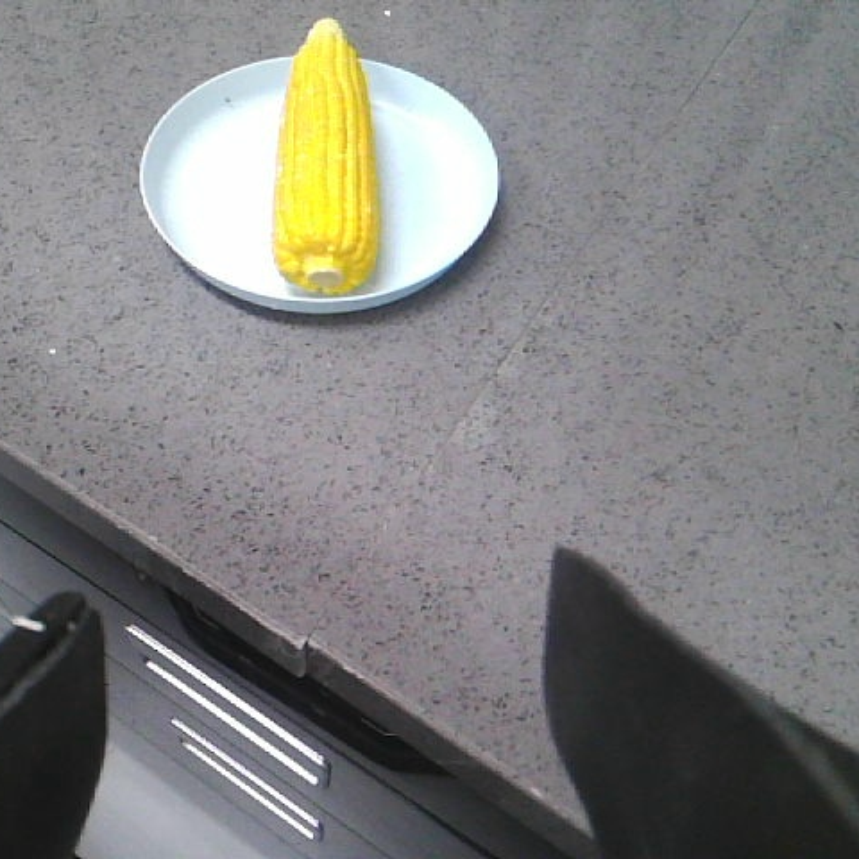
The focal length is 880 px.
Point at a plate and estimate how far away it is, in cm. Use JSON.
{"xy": [208, 153], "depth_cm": 48.3}
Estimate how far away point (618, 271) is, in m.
0.444
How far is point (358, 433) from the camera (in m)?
0.388
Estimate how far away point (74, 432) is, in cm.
38.6
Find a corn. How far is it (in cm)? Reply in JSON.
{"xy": [328, 174], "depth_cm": 41.1}
